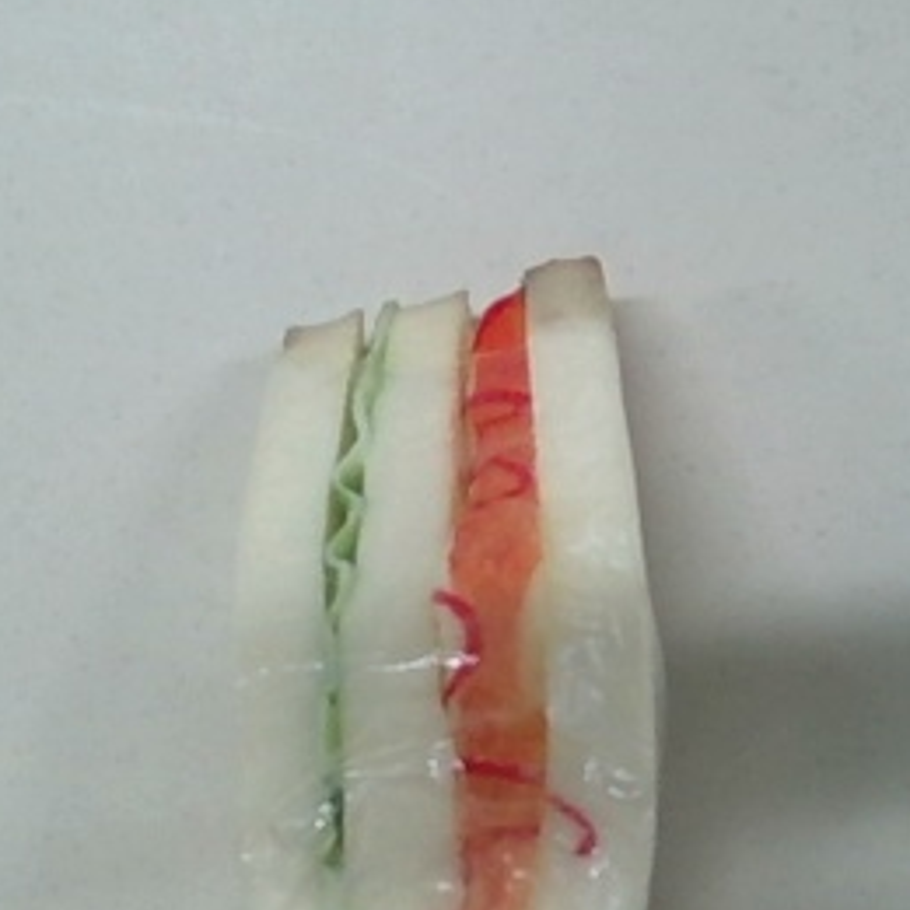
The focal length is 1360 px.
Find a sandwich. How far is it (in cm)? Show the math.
Location: (453, 792)
Endpoints: (244, 852), (656, 844)
Size in pixels = sqrt((656 - 244)^2 + (852 - 844)^2) = 412 px
Physical size: about 4.3 cm
Distance from the camera = focal length * physical size / size in pixels = 1360 * 4.3 / 412 = 14.2 cm
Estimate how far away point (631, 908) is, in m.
0.14
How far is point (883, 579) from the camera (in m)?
0.21
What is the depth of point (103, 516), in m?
0.21
